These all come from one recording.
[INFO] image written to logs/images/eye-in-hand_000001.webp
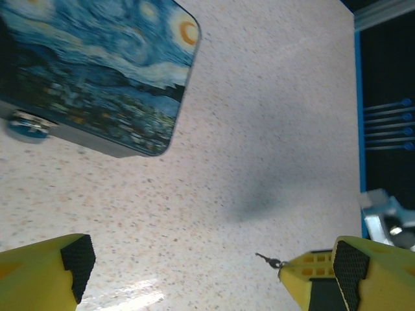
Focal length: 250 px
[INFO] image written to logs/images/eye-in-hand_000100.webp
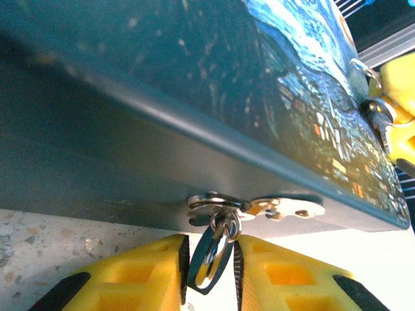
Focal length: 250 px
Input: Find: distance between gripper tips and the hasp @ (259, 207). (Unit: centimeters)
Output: 4.0 cm.
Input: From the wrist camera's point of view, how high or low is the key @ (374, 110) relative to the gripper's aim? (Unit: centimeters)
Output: Up: 4.3 cm.
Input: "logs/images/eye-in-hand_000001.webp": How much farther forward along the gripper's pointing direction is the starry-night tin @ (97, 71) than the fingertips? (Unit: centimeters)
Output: 10.3 cm.
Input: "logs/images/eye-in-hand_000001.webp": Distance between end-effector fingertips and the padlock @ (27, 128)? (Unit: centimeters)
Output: 15.7 cm.
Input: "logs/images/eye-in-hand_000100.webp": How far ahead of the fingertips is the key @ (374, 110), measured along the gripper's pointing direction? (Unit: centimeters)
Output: 3.1 cm.
